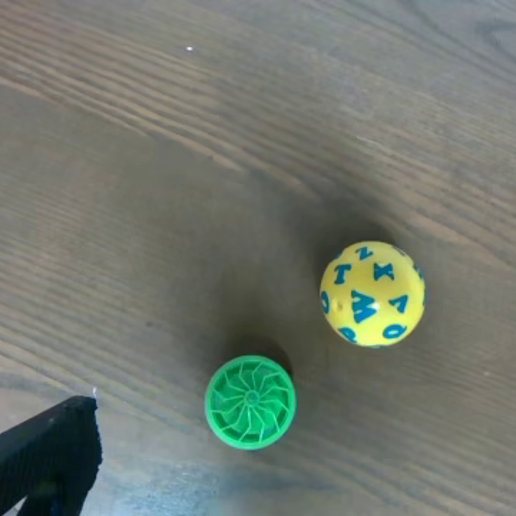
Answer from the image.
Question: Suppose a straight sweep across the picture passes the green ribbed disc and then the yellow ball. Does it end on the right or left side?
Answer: right

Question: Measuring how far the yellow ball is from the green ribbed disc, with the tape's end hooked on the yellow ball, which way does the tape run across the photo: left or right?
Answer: left

